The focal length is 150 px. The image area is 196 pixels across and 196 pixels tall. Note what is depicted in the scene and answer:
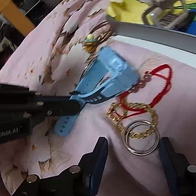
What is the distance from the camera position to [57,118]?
0.186 metres

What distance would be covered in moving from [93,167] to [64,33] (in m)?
0.264

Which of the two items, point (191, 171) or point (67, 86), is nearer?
point (191, 171)

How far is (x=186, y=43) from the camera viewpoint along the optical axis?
0.391 ft

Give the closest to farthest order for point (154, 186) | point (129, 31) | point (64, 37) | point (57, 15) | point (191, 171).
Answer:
point (191, 171)
point (154, 186)
point (129, 31)
point (64, 37)
point (57, 15)

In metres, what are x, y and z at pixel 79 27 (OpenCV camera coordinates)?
(-0.043, -0.137, 0.273)

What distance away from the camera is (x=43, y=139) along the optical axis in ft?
0.601

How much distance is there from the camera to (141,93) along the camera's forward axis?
5.43 inches

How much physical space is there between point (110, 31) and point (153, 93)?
0.466ft

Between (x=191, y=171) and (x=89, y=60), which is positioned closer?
(x=191, y=171)

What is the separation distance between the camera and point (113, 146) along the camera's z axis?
127mm

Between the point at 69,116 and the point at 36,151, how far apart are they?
2.88 inches

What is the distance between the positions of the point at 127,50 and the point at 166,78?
7.0cm

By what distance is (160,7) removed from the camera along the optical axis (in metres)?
0.135

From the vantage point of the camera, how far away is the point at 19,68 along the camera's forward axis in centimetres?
35.8

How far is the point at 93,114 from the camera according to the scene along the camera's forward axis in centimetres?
15.6

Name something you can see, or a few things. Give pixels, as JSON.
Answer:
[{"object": "gold chain", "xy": [139, 105]}, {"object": "red cord bracelet", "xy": [155, 84]}]

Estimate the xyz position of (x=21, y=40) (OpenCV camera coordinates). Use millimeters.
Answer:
(-1007, -710, 1603)
